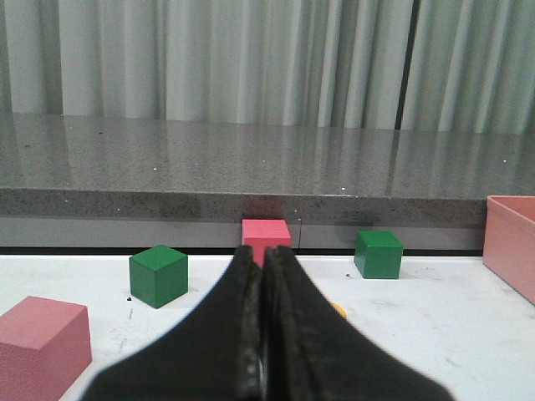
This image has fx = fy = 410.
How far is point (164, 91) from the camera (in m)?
1.175
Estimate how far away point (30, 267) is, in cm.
53.4
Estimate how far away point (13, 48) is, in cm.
105.4
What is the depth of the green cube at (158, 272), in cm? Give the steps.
True size ~ 7.2 cm
Endpoints: (158, 246), (158, 307)
Apparent size = 307 - 246 = 61 px
Distance = focal length * true size / apparent size = 410 * 7.2 / 61 = 48.4 cm
